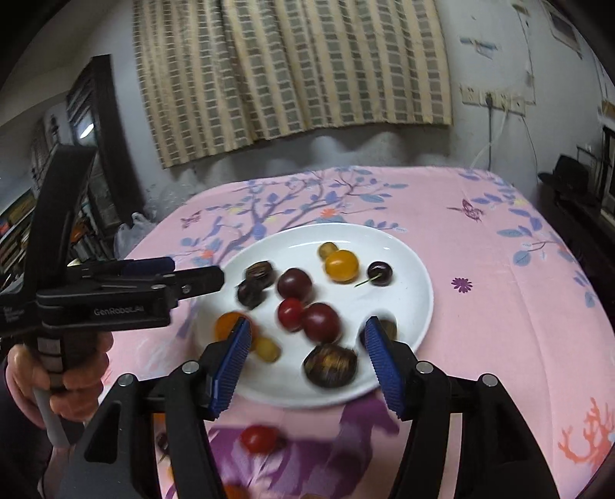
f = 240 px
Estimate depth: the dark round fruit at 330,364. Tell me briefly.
Roughly 16.8 centimetres.

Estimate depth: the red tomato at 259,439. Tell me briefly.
Roughly 13.6 centimetres.

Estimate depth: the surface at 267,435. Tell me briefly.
Roughly 13.9 centimetres.

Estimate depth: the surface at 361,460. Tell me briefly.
Roughly 12.6 centimetres.

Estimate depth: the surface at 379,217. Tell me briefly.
Roughly 38.0 centimetres.

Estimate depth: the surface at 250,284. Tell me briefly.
Roughly 27.2 centimetres.

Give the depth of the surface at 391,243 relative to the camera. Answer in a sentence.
Its depth is about 28.2 centimetres.

